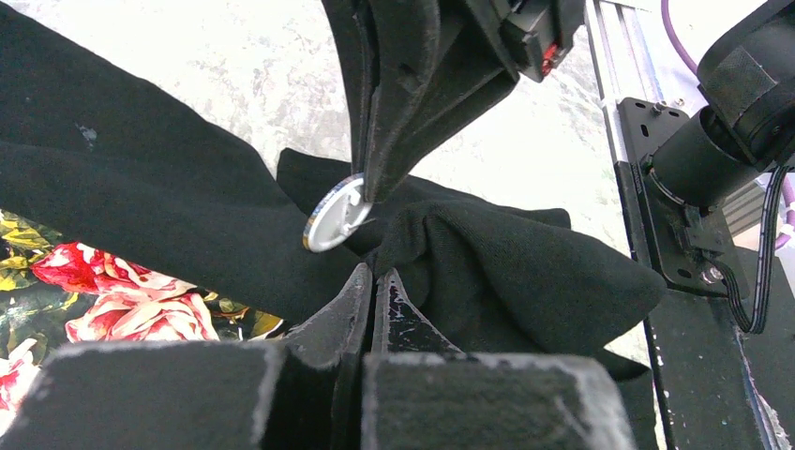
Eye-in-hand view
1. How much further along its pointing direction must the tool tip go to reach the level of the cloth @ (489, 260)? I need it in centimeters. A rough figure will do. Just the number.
4
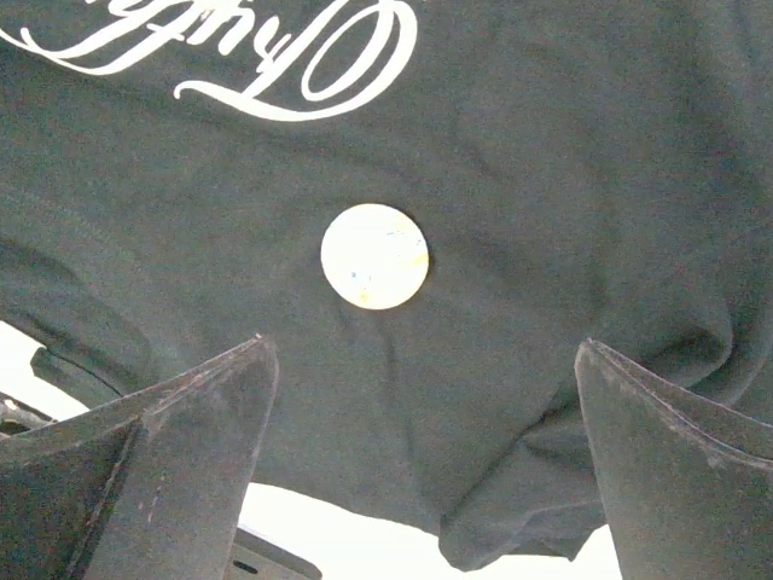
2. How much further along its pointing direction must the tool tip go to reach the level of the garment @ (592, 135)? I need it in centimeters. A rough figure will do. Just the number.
9
